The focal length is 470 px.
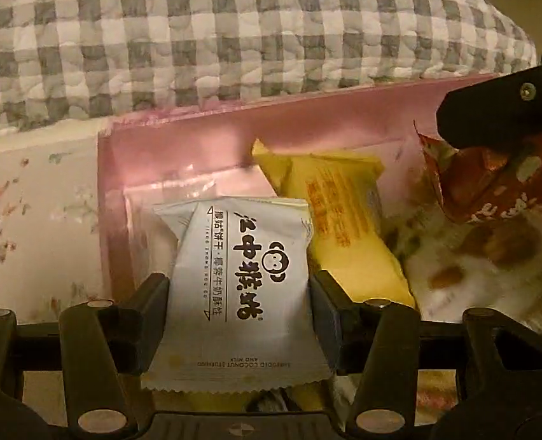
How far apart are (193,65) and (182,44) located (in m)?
0.016

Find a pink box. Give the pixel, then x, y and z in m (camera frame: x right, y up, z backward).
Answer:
[177,144], at (-0.051, 0.041, -0.253)

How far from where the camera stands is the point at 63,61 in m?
0.277

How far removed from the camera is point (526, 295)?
0.174m

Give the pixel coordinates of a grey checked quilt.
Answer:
[177, 16]

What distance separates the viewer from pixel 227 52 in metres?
0.307

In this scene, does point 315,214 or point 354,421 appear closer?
point 354,421

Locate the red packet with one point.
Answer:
(488, 185)

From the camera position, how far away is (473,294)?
180 millimetres

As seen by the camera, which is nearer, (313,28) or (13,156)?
(13,156)

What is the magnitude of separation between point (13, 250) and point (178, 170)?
105mm

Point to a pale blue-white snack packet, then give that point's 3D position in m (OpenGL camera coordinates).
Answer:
(237,290), at (-0.010, -0.022, -0.148)

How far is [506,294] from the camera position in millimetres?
176

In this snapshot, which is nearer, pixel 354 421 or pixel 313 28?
pixel 354 421

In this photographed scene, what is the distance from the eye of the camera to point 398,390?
0.072 metres

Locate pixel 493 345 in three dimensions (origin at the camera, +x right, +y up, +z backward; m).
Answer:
(0.042, -0.024, -0.080)

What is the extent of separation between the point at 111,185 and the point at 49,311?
0.237 feet

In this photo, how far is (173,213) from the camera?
16.8 centimetres

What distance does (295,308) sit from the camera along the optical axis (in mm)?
145

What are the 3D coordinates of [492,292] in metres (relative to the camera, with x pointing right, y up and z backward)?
(0.090, -0.031, -0.178)

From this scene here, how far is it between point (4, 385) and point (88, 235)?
0.185m

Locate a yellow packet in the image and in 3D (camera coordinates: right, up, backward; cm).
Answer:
(337, 212), at (2.8, 0.3, -20.0)
